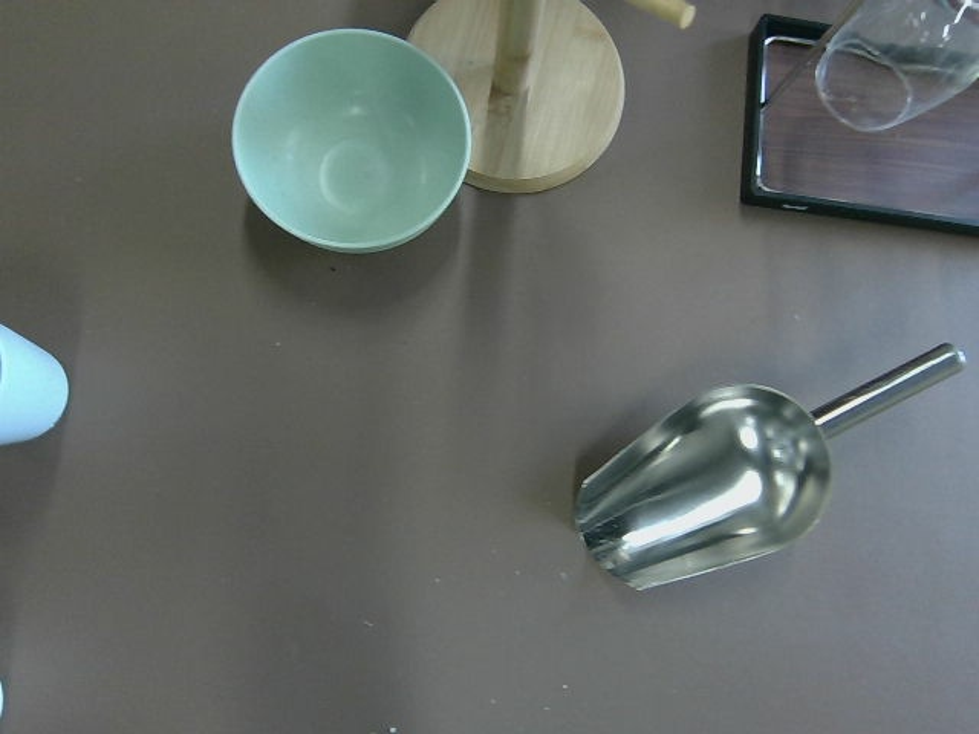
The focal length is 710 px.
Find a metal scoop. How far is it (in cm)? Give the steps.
Pixel: (704, 485)
Edge pixels: (734, 386), (817, 519)
Apparent size = sqrt((817 - 734)^2 + (519 - 386)^2) = 157 px
Physical size ≈ 8.9 cm
Depth = focal length * physical size / apparent size = 710 * 8.9 / 157 = 40.2 cm
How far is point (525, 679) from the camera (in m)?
0.414
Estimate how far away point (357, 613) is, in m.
0.414
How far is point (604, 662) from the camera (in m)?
0.419
